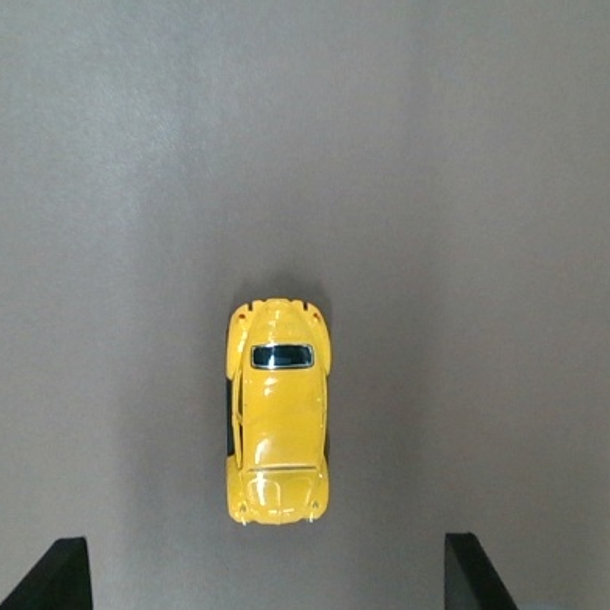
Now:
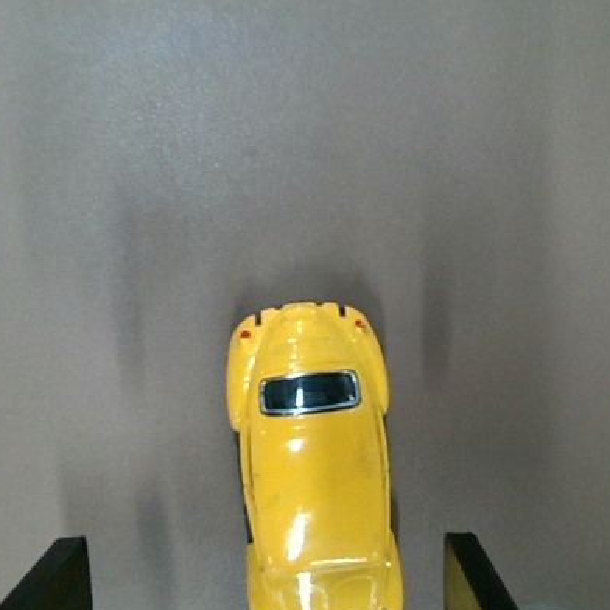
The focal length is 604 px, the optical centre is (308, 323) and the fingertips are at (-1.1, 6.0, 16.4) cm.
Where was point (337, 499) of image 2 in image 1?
[292, 426]
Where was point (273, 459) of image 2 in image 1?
[254, 397]
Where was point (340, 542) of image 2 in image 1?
[291, 453]
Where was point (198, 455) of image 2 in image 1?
[203, 393]
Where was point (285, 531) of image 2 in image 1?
[257, 443]
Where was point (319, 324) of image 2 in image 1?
[290, 313]
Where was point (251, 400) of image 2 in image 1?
[244, 359]
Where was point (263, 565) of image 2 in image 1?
[240, 466]
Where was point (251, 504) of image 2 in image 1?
[237, 426]
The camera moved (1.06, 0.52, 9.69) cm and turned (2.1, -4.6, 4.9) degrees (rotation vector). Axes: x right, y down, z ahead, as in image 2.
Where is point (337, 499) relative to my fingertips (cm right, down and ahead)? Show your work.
Same point in image 1: (292, 426)
Lens distortion: small
Corrected for the turn = (292, 426) rotated by (-2.1, 4.6, -4.9) degrees = (350, 448)
Parallax in y = 448 - 499 = -51 px
Pixels from centre = 448 - 323 = 125 px
Depth = (focal length * move down - pixels from centre * move ahead) / parallax = (604 * 0.52 - 125 * 9.69) / (-51) = (314.08 - 1211.25) / (-51) = -897.17 / (-51) = 17.6 cm
Right of the camera = (x - centre x) * depth / focal length = (337 - 308) * 17.6 / 604 = 0.8 cm
Down from the camera = (y - centre y) * depth / focal length = (499 - 323) * 17.6 / 604 = 5.1 cm
From the fingertips = (right, down, depth) - fingertips = (0.8, 5.1, 17.6) - (-1.1, 6.0, 16.4) = (1.9, -0.9, 1.2) cm
If I closed now, would that point be between the fingertips? maybe
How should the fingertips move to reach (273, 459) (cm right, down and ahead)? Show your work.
Same point in image 1: (254, 397)
Lens distortion: small
Corrected for the turn = (254, 397) rotated by (-2.1, 4.6, -4.9) degrees = (310, 422)
Parallax in x = 310 - 273 = 37 px
Pixels from centre = 310 - 308 = 2 px
Depth = (focal length * move right - pixels from centre * move ahead) / parallax = (604 * 1.06 - 2 * 9.69) / 37 = (640.24 - 19.38) / 37 = 620.86 / 37 = 16.8 cm
Right of the camera = (x - centre x) * depth / focal length = (273 - 308) * 16.8 / 604 = -1.0 cm
Down from the camera = (y - centre y) * depth / focal length = (459 - 323) * 16.8 / 604 = 3.8 cm
From the fingertips = (right, down, depth) - fingertips = (-1.0, 3.8, 16.8) - (-1.1, 6.0, 16.4) = (0.1, -2.2, 0.4) cm
If I closed now, would that point be between the fingertips? no
